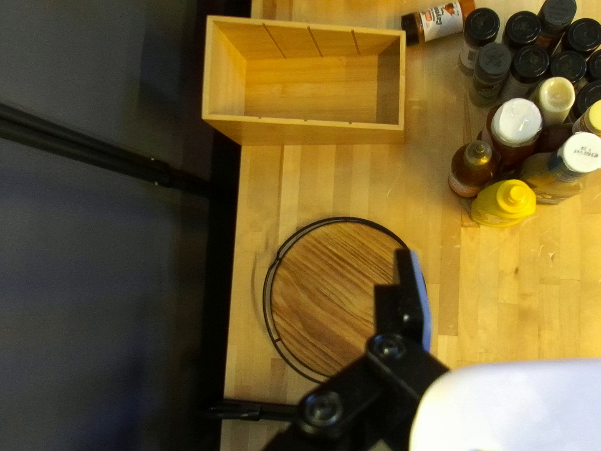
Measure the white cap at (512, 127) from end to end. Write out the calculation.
Actual size ≈ 5.7 cm
Edges: (501, 141), (533, 103)
Apparent size = √((533 − 501)² + (141 − 103)²) = 50 px
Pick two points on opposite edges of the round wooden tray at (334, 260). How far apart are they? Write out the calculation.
Actual size ≈ 24.1 cm
Edges: (294, 368), (353, 217)
Apparent size = √((353 − 294)² + (368 − 217)²) = 162 px
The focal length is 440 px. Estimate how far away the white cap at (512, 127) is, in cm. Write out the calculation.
Distance from the camera = focal length × actual size / apparent size = 440 × 5.7 / 50 = 50.2 cm
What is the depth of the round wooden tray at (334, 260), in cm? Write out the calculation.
Distance from the camera = focal length × actual size / apparent size = 440 × 24.1 / 162 = 65.5 cm
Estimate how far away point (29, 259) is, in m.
0.53
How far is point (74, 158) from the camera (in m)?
0.59
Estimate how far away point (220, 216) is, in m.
0.96
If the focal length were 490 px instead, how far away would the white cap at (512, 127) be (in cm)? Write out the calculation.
Distance from the camera = focal length × actual size / apparent size = 490 × 5.7 / 50 = 55.9 cm
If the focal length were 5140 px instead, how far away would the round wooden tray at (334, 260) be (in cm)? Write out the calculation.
Distance from the camera = focal length × actual size / apparent size = 5140 × 24.1 / 162 = 764.7 cm
